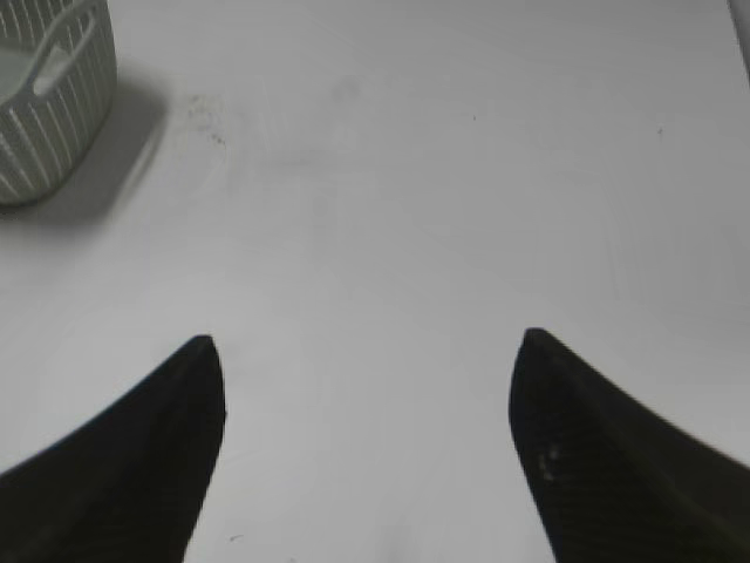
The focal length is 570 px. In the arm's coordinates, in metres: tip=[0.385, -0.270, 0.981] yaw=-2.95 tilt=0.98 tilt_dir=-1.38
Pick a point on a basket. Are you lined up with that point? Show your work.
Basket: at (59, 63)
Going straight down, the gripper lands at: (362, 518)
Error right in the image: about -0.180 m
Error up in the image: about 0.240 m
Image right, in the arm's axes = (cos(yaw), sin(yaw)) = (cos(-2.95), sin(-2.95)) = (-0.982, -0.190)
Image up, in the arm's axes = (-sin(yaw), cos(yaw)) = (0.190, -0.982)
Move = error right * image right + error up * image up = -0.180 * (-0.982, -0.190) + 0.240 * (0.190, -0.982) = (0.222, -0.201) m
New position = tip + move = (0.385, -0.270) + (0.222, -0.201) = (0.607, -0.471) m
Length of the move = sqrt(0.222^2 + (-0.201)^2) = 0.299 m
Lined up (within 0.02 m)? 0.299 >= 0.02, so no
